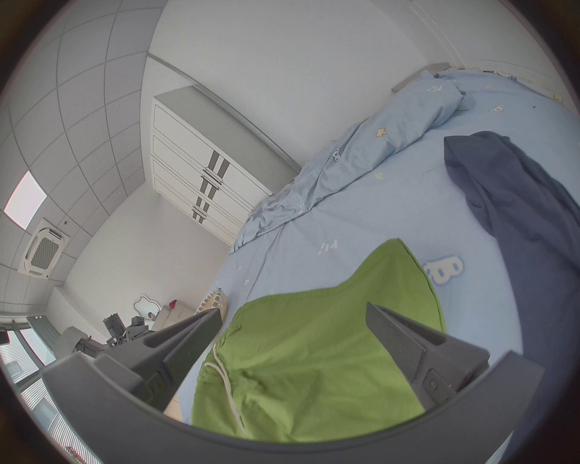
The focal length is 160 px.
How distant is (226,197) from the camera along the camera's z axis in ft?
5.190

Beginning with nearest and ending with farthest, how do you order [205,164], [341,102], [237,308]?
[237,308] → [341,102] → [205,164]

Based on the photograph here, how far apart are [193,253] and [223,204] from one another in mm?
2041

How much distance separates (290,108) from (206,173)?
100.8cm

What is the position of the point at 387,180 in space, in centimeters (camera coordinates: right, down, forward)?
(22.7, -11.9, 31.8)

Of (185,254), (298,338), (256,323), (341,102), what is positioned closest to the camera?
(298,338)

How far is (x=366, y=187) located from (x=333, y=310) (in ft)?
1.032

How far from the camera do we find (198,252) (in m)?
3.099

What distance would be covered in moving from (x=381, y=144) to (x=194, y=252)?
361.9 centimetres

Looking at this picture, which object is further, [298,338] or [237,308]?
[237,308]

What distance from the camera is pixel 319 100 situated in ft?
3.460

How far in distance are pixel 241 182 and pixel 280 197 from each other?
70.7cm

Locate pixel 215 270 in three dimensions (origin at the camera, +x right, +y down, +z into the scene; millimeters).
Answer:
(-1662, 848, 3258)

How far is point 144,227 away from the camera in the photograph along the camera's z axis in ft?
8.205

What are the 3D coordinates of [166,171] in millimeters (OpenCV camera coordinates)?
(-1520, -750, 1563)

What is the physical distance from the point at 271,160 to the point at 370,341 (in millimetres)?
1597

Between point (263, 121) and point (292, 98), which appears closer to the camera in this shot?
point (292, 98)

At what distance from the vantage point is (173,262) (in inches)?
107.78

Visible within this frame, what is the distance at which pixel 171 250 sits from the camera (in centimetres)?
277.3

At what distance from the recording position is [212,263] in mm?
3263

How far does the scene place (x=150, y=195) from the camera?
2.623m

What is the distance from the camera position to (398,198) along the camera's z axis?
0.260 meters

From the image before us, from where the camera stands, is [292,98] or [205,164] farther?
[205,164]
